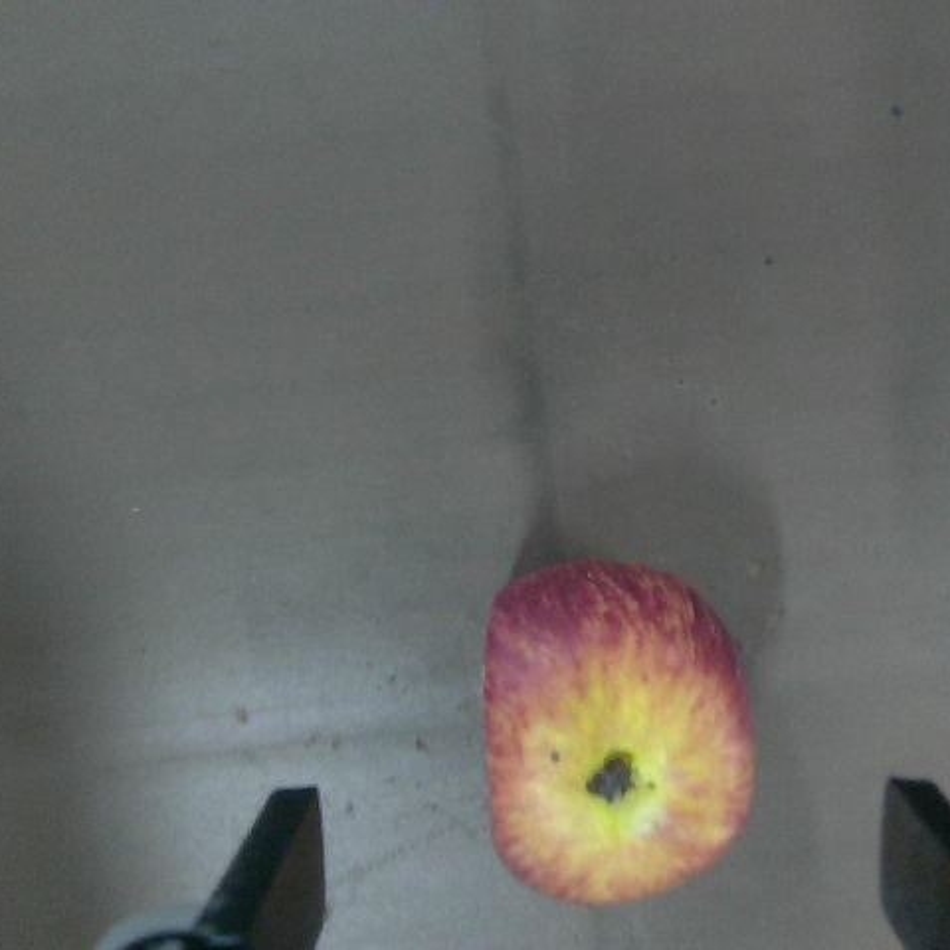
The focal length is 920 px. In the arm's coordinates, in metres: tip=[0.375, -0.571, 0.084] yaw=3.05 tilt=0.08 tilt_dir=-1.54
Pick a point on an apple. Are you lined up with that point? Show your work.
Apple: at (618, 727)
Spot straight below the gripper: (590, 766)
Offset right in the image ≈ 0.005 m
Offset up in the image ≈ 0.008 m
Image right, in the arm's axes = (cos(yaw), sin(yaw)) = (cos(3.05), sin(3.05)) = (-0.996, 0.091)
Image up, in the arm's axes = (-sin(yaw), cos(yaw)) = (-0.091, -0.996)
Move = offset right · image right + offset up · image up = 0.005 · (-0.996, 0.091) + 0.008 · (-0.091, -0.996) = (-0.006, -0.008) m
Goal = tip + move = (0.375, -0.571) + (-0.006, -0.008) = (0.369, -0.579) m
Length of the move = √((-0.006)² + (-0.008)²) = 0.010 m
Lined up (within 0.02 m)? 0.010 < 0.02, so yes
